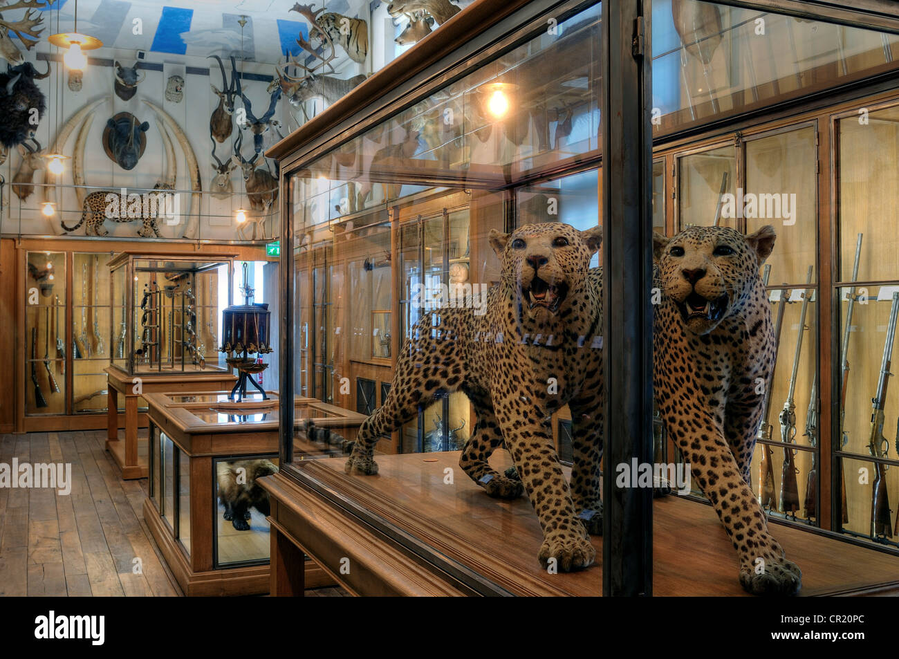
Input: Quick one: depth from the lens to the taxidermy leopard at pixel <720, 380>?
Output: Roughly 2.66 m from the viewpoint.
